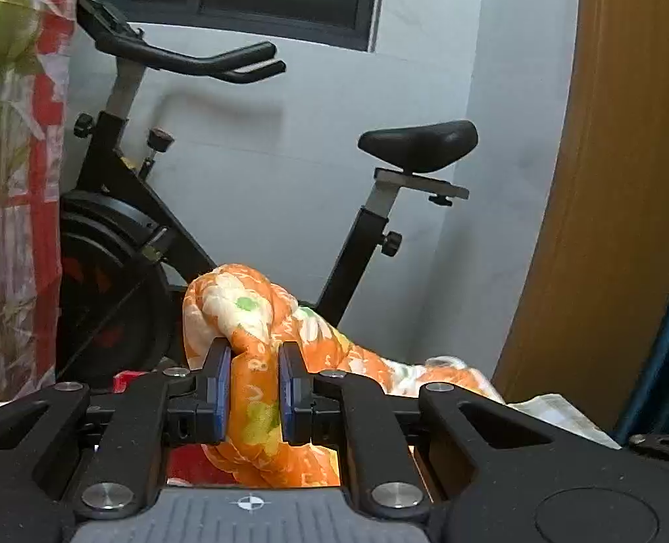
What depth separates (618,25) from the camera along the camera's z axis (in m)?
0.606

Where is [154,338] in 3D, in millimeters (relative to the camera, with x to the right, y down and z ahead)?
(-411, 159, 1075)

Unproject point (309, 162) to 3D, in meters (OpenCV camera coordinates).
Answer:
(-0.062, -0.282, 1.251)

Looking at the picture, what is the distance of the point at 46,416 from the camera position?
77 mm

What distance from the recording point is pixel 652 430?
0.815 metres

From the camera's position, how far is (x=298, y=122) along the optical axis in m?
1.221

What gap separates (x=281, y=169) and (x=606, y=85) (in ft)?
2.737

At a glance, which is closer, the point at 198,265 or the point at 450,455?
the point at 450,455

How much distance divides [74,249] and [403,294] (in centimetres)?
87.9

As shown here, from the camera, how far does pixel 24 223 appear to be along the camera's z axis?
2.405ft

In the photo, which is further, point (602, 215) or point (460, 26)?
point (460, 26)

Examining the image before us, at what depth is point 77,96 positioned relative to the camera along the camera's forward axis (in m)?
0.950

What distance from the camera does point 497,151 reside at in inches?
41.69

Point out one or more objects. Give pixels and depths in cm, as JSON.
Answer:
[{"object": "white wall", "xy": [458, 20], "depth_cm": 115.9}, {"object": "black exercise bike", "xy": [175, 236], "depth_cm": 100.7}]

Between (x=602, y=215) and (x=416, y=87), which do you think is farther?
(x=416, y=87)

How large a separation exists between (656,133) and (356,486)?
2.744ft

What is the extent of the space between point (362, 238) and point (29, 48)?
0.734 m

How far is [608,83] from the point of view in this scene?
636 mm
